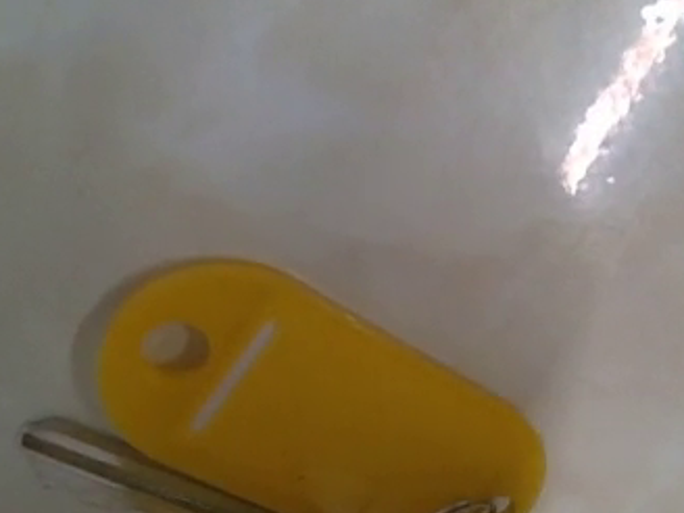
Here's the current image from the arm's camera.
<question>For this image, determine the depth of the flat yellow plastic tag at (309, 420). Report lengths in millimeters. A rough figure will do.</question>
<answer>81 mm</answer>
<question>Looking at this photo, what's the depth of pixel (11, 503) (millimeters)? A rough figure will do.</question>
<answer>86 mm</answer>
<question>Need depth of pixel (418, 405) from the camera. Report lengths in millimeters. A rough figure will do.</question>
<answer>81 mm</answer>
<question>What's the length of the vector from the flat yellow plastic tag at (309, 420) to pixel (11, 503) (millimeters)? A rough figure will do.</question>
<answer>32 mm</answer>
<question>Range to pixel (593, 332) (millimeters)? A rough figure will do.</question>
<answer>81 mm</answer>
